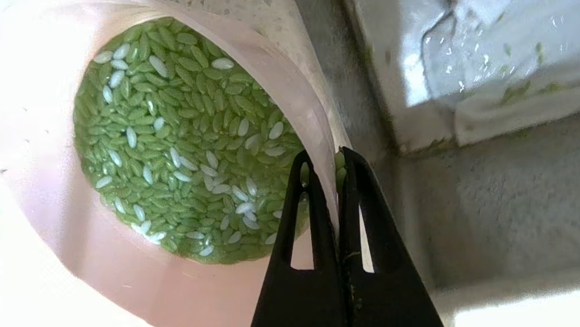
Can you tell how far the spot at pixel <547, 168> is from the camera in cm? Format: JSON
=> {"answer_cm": 28.9}
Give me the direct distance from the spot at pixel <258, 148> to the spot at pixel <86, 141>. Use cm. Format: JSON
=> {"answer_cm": 7.9}
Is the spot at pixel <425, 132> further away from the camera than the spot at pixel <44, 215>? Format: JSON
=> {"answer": true}
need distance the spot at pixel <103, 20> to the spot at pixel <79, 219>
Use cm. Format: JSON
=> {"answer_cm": 8.7}
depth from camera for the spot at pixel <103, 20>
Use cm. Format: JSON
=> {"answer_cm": 13.6}
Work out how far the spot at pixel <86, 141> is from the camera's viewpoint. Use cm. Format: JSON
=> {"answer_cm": 16.1}
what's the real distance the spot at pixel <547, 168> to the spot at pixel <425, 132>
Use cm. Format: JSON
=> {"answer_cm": 12.4}
